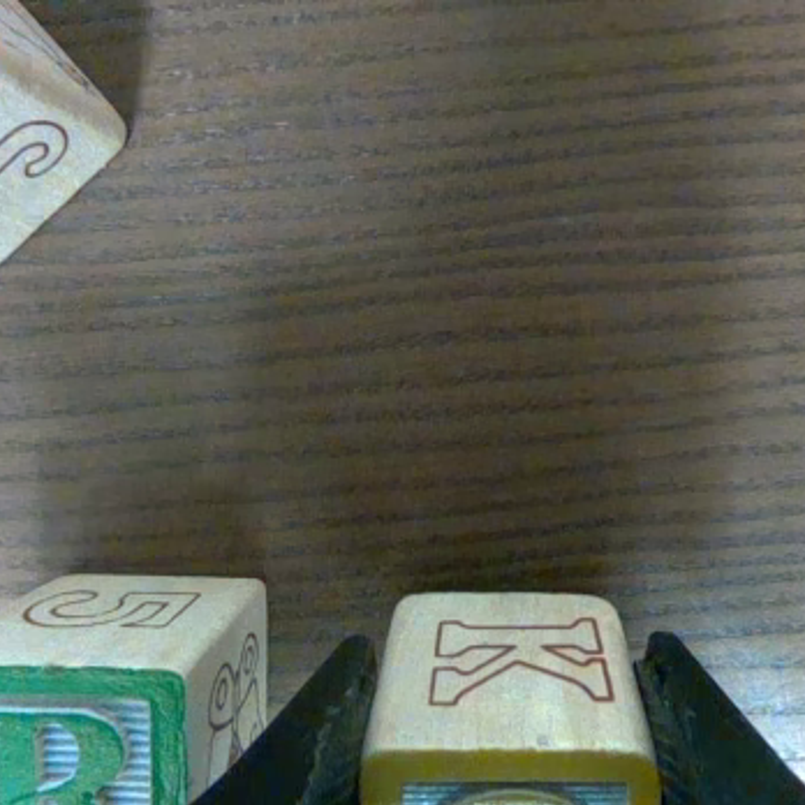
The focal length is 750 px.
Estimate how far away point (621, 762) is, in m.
0.07
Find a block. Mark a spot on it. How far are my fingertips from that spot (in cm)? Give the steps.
Where the fingertips would meet: at (485, 682), depth ≈ 9.5 cm
Block: at (505, 739), depth ≈ 7.5 cm
Ahead = object depth − fingertip depth = 7.5 − 9.5 = -2.0 cm
Right of the fingertips ≈ 0.2 cm
Down from the fingertips ≈ -0.2 cm
Total distance = √(ahead² + right² + down²) = √((-2.0)² + 0.2² + (-0.2)²) = 2.0 cm
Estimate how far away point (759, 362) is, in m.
0.11
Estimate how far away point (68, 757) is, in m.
0.08
